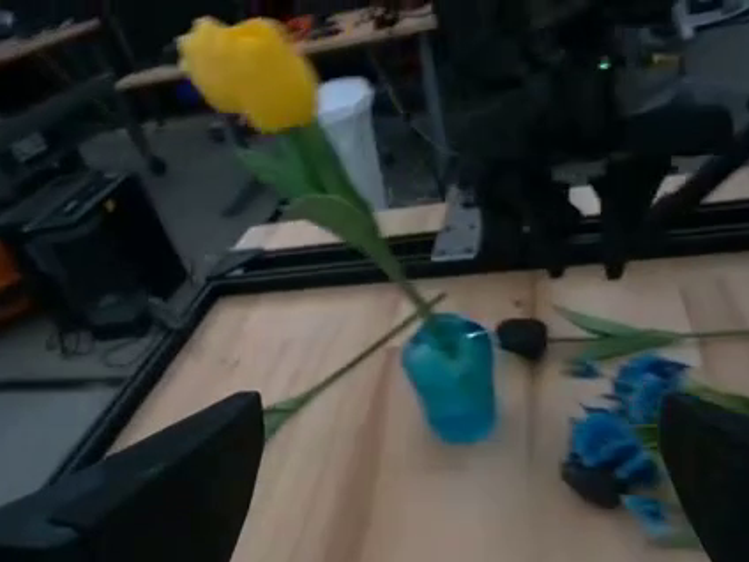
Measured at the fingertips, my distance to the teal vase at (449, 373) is 11.6 in.
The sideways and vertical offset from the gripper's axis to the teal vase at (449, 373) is 0.4 in right and 4.6 in down.
